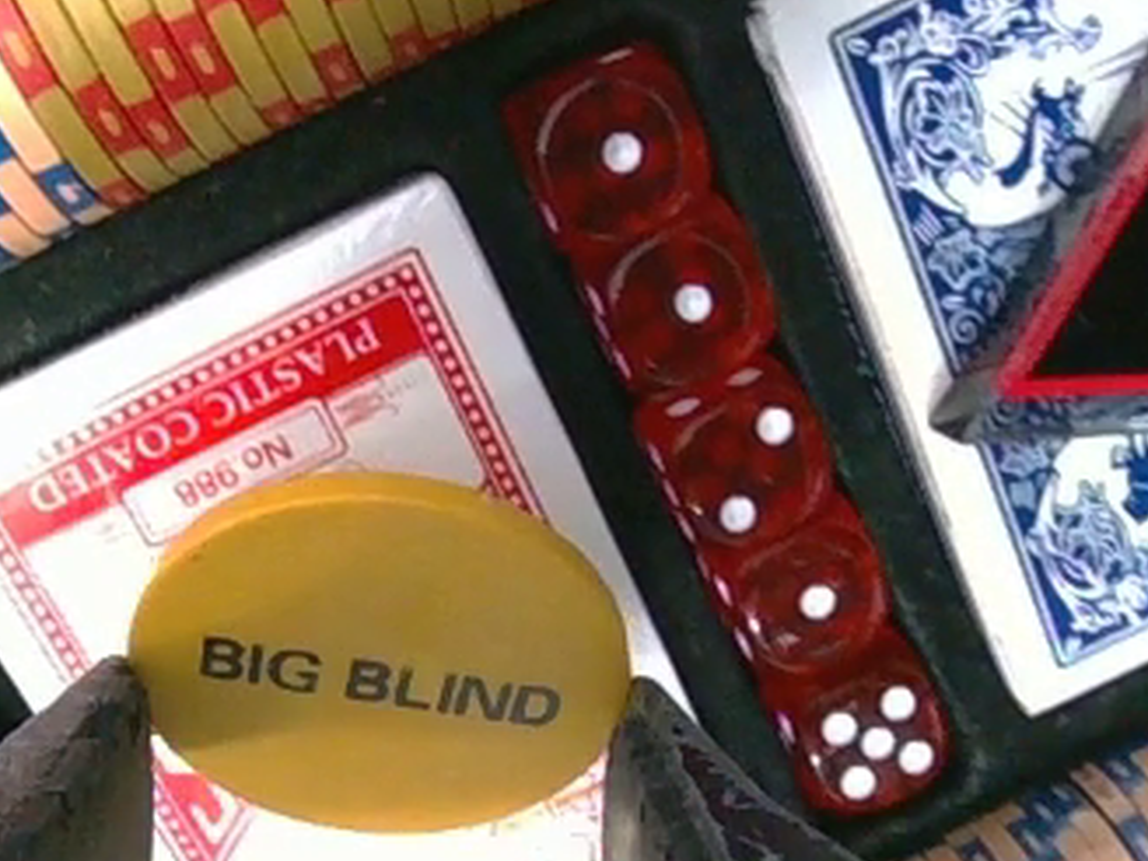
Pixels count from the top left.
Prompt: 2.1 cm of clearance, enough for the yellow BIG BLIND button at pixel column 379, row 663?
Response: Nope

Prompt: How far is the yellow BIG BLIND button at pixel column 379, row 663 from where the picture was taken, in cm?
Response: 14.3

